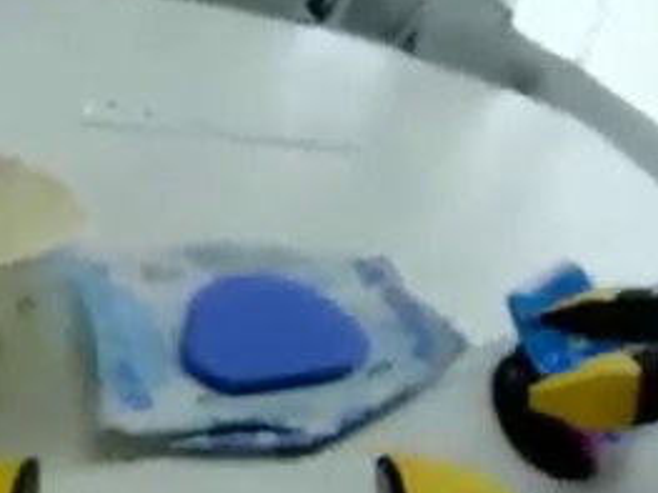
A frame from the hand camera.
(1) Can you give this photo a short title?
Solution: Packet on a White Table
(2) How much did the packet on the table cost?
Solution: I can't tell its price from the photo.
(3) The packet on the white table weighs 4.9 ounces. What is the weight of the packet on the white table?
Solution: 4.9 ounces
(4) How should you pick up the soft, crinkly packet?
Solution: Close your fingers gently around its sides so it isn't crushed or torn.
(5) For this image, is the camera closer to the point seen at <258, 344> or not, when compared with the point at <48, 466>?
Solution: No.
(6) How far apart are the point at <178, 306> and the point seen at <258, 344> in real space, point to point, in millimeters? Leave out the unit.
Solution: 45
